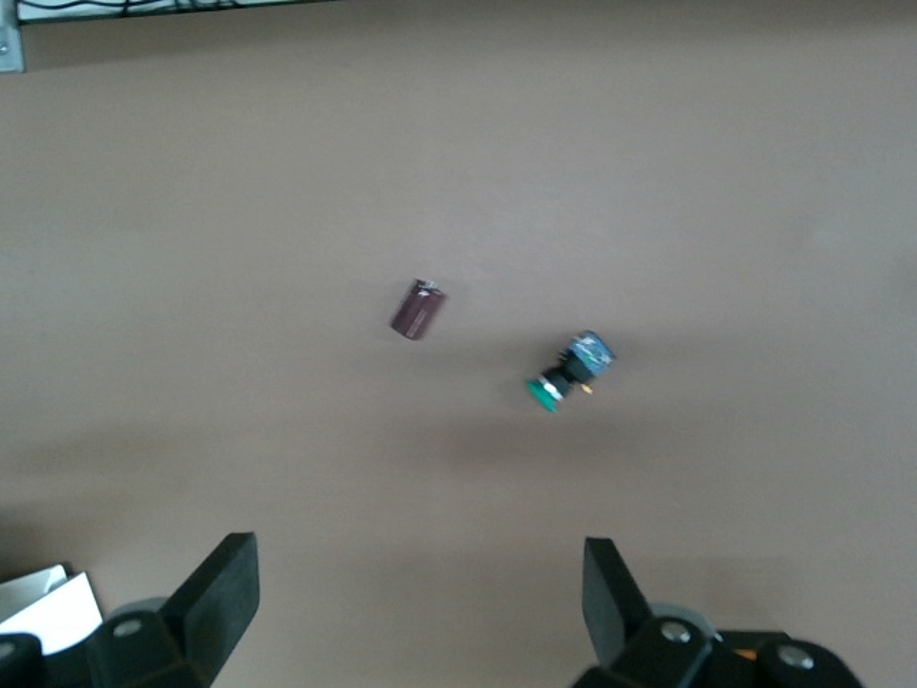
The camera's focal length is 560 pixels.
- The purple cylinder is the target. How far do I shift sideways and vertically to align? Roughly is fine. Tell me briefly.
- That's 0.03 m left and 0.05 m up.
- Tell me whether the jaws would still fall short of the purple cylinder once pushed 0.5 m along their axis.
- No.
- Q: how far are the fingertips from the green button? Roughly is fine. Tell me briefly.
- It's 0.35 m.
